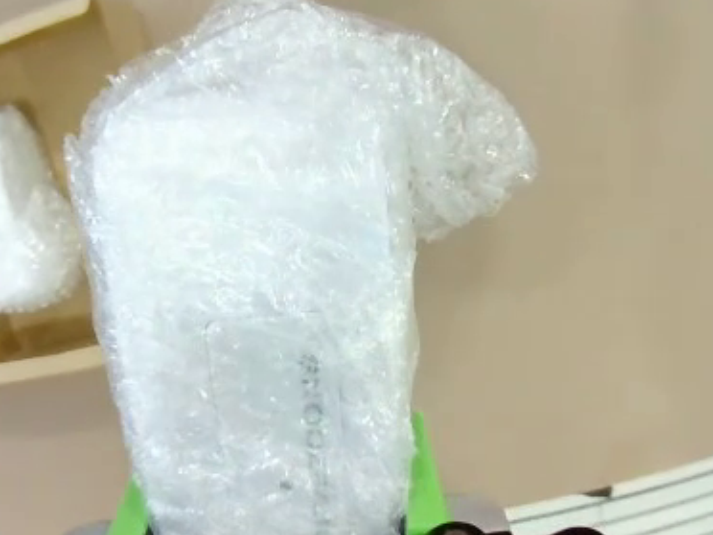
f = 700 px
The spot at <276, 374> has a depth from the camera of eleven centimetres.
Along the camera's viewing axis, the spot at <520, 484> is fifty-seven centimetres out.
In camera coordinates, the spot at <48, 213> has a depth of forty-seven centimetres.
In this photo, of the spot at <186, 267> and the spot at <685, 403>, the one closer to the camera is the spot at <186, 267>.
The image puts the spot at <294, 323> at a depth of eleven centimetres.
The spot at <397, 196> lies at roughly eleven centimetres from the camera.
